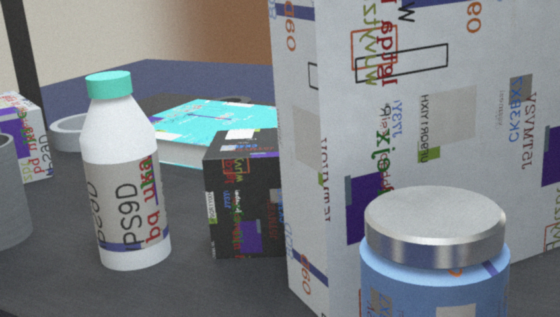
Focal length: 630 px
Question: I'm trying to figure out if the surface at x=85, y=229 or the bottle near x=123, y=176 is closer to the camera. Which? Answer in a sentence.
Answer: The surface at x=85, y=229 and the bottle near x=123, y=176 differ in depth, and the closer of them is the bottle near x=123, y=176.

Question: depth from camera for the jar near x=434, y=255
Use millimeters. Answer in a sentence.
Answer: Looking through the camera, the jar near x=434, y=255 is about 263 mm away.

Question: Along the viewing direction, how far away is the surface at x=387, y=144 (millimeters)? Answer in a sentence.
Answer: The surface at x=387, y=144 has a depth from the camera of 350 mm.

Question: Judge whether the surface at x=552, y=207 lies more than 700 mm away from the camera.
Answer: No.

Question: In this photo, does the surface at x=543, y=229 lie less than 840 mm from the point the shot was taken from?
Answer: Yes.

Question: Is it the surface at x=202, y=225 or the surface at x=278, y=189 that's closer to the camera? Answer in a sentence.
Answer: Of the surface at x=202, y=225 and the surface at x=278, y=189, the one in front from the camera's view is the surface at x=278, y=189.

